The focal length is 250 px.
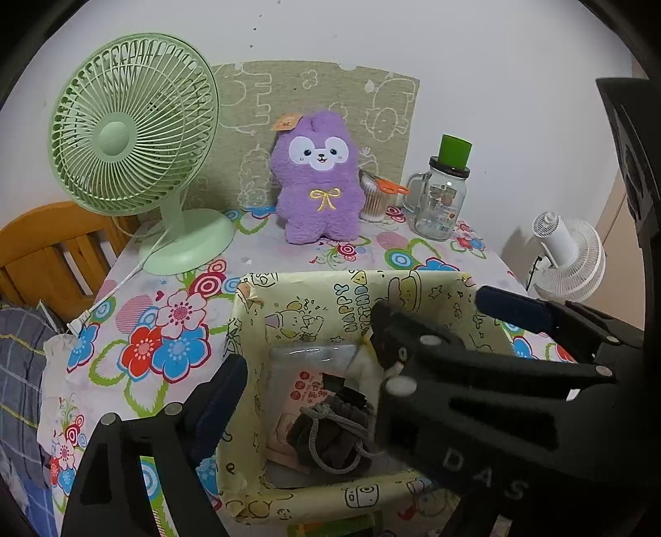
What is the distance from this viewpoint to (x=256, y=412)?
5.91 inches

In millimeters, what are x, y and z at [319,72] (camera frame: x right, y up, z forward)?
(-23, 360, 309)

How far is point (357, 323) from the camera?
22.0 cm

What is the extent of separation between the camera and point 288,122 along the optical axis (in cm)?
33.4

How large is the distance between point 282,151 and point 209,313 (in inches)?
10.00

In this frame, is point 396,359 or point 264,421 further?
point 264,421

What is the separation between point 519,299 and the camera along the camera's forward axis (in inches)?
4.64

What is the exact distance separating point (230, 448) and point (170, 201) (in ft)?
1.118

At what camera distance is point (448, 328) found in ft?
0.726

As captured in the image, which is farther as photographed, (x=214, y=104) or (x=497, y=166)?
(x=497, y=166)

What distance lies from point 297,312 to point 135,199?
8.86 inches

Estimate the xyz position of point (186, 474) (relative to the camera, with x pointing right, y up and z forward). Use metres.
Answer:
(-0.037, -0.047, 0.043)

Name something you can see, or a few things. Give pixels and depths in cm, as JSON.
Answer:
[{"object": "pinkish printed packet", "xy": [308, 386], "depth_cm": 20.5}, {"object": "dark grey drawstring pouch", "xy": [331, 434], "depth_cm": 14.6}]

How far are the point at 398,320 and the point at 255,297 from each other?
0.382ft

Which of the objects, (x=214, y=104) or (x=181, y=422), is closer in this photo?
(x=181, y=422)

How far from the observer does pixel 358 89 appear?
0.340 metres

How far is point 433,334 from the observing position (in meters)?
0.085

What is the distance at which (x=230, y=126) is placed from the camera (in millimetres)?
345
